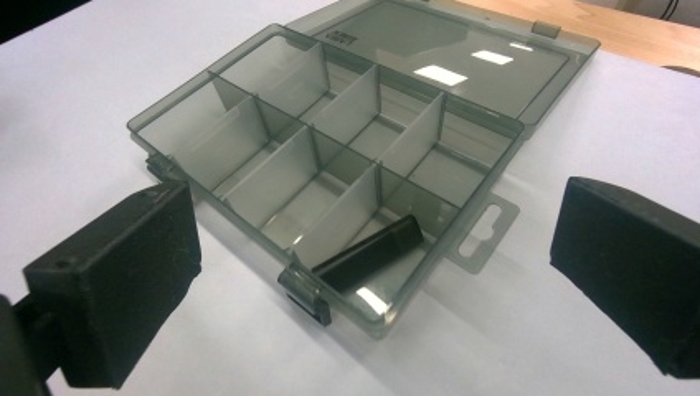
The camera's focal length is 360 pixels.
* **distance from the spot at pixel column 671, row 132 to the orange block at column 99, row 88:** no orange block in this image
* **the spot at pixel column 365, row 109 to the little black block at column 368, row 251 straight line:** 10.3 cm
